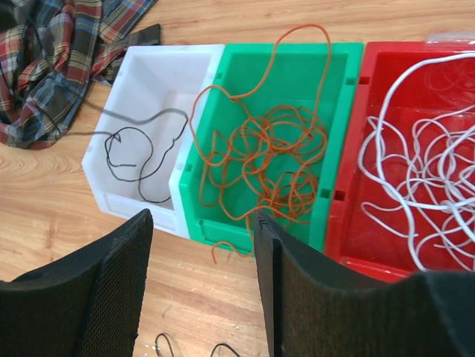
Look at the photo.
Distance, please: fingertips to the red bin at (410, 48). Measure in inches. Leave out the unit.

7.8

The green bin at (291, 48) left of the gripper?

No

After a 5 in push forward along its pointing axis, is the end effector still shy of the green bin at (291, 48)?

Yes

